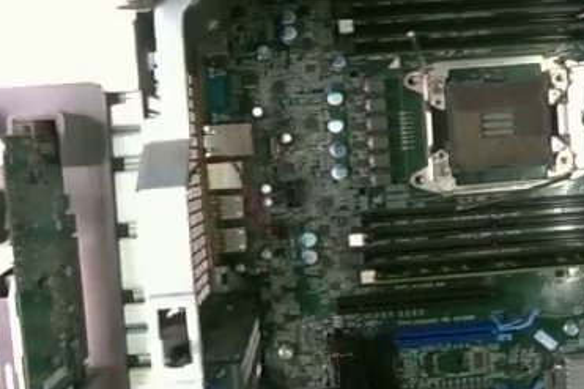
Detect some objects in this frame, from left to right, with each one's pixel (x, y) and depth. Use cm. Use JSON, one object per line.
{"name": "blue plastic part", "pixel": [216, 88], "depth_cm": 34.1}
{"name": "metal CPU socket", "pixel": [490, 125], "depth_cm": 34.9}
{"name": "blue plastic part", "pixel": [496, 329], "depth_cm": 35.0}

